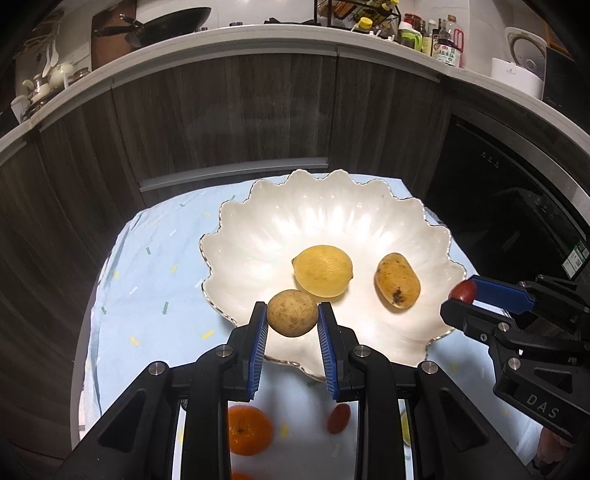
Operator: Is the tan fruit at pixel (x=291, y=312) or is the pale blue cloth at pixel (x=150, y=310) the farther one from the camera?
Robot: the pale blue cloth
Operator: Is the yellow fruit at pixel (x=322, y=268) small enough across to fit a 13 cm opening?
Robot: yep
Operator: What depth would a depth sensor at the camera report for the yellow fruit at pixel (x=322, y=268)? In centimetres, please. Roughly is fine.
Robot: 21 cm
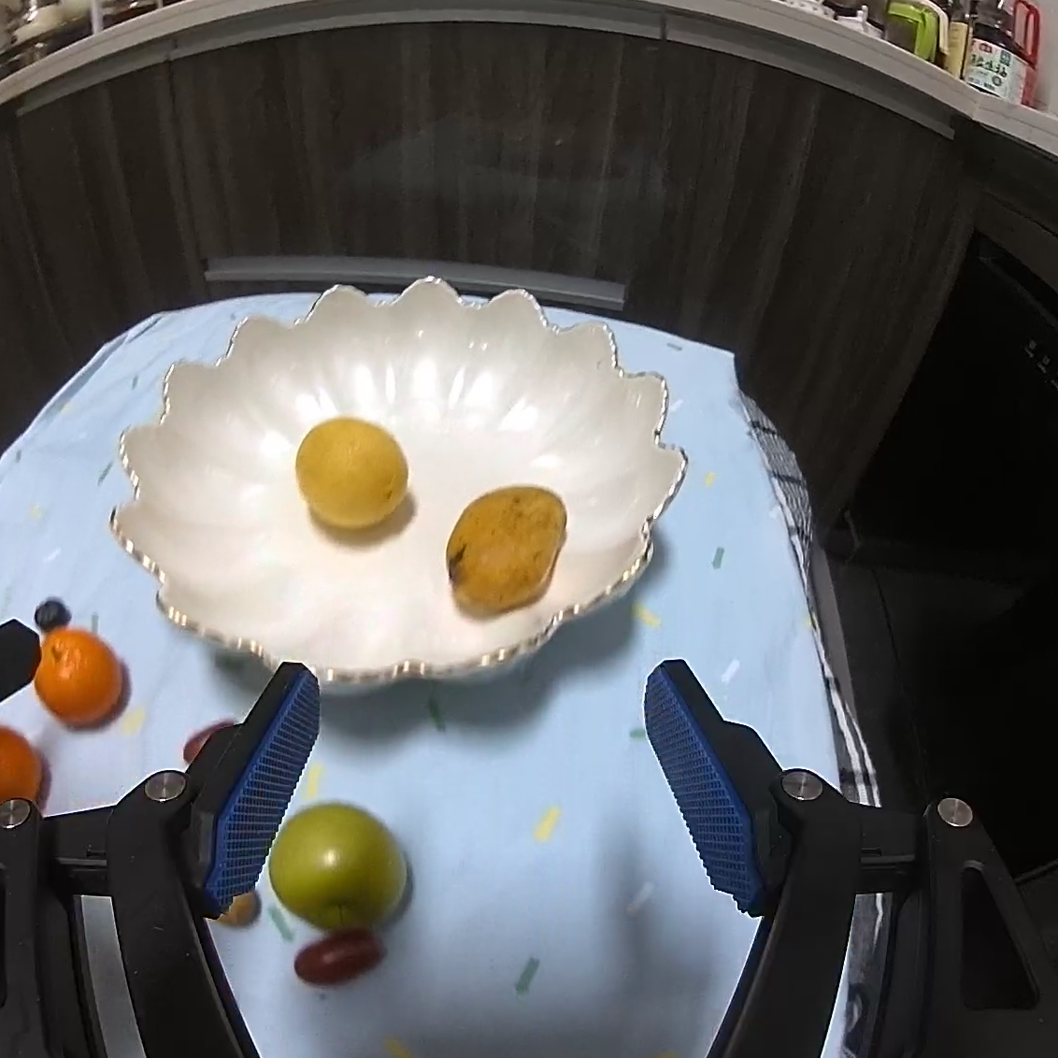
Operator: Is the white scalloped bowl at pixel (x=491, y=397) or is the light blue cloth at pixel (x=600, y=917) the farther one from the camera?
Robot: the white scalloped bowl
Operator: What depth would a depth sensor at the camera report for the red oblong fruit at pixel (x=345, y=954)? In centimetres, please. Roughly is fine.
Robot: 15 cm
